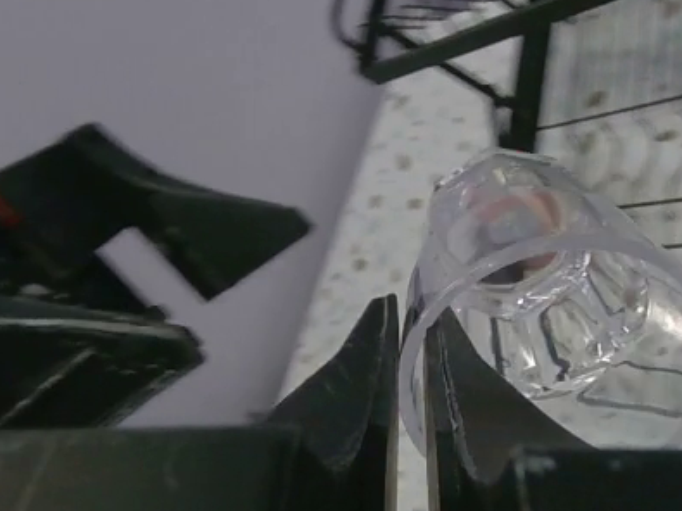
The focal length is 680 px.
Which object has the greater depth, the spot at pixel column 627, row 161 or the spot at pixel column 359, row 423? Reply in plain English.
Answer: Farther: the spot at pixel column 627, row 161
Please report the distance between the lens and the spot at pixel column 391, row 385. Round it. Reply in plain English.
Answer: About 10 cm.
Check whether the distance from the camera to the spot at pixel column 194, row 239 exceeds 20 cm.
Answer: yes
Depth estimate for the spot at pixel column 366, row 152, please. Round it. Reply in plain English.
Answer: Maybe 90 cm.
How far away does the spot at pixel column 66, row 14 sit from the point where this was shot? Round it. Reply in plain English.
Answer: Roughly 72 cm from the viewpoint.
